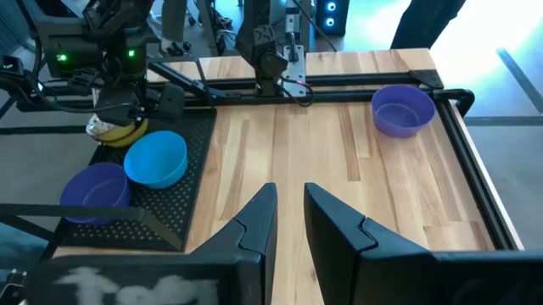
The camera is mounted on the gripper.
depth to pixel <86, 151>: 1763 millimetres
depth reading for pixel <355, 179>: 510 millimetres
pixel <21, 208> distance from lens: 354 millimetres
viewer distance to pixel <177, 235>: 470 millimetres
